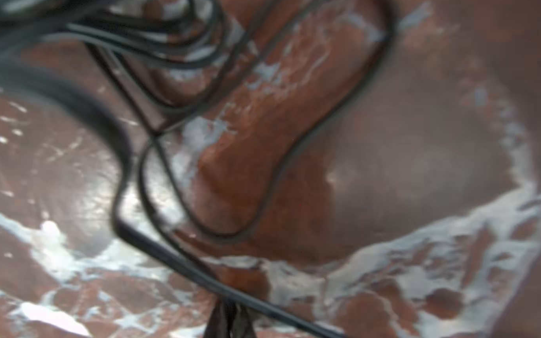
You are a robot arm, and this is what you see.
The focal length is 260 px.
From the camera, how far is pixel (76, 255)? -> about 0.080 m
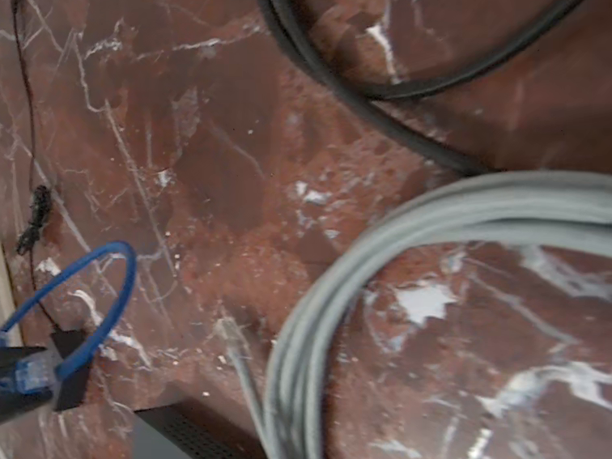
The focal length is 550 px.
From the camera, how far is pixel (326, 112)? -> about 0.255 m
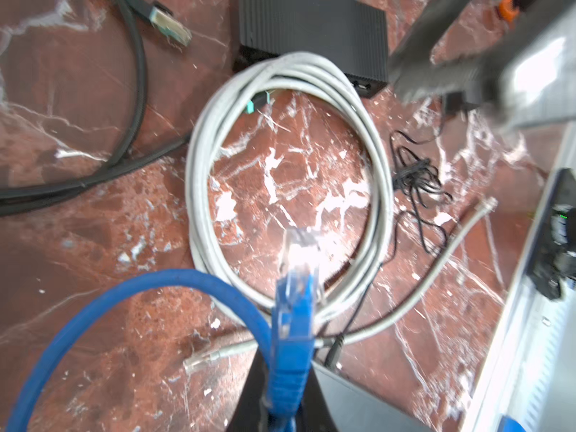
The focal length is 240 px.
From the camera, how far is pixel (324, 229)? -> about 0.215 m
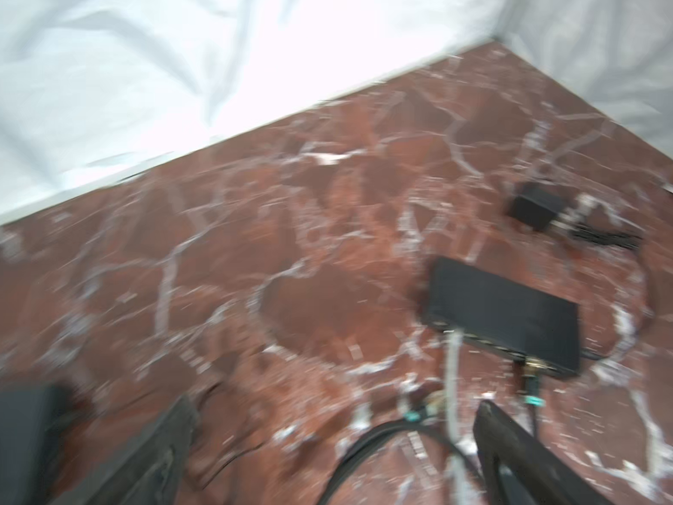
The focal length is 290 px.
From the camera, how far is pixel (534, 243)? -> about 0.347 m
